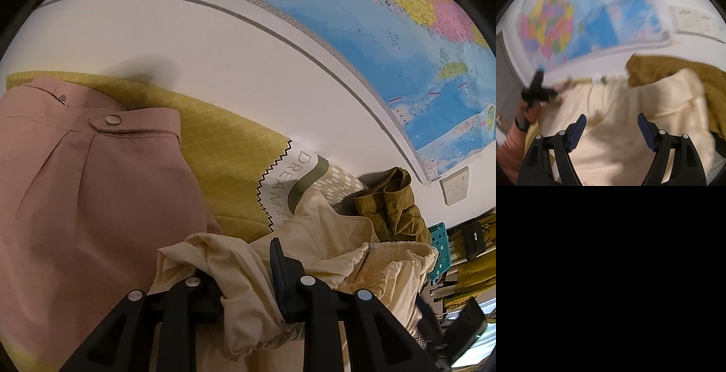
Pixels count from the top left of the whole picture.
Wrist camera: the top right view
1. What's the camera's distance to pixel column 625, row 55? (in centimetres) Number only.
26
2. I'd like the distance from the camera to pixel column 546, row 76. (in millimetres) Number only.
511
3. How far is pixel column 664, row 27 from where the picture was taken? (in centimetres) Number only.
14
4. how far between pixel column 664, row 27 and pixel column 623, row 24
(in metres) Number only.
0.11
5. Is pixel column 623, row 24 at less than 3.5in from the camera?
no
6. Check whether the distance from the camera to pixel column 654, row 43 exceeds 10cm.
yes
